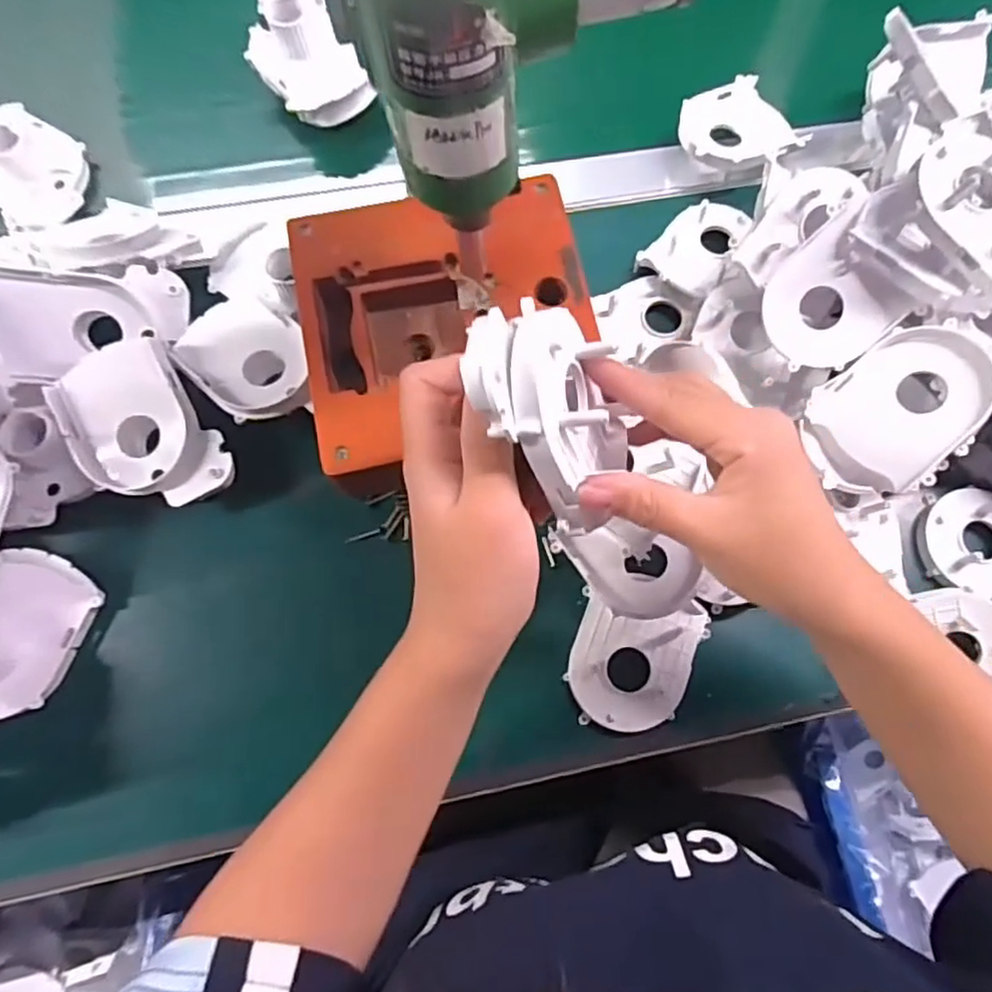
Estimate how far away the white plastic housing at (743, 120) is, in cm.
45.1
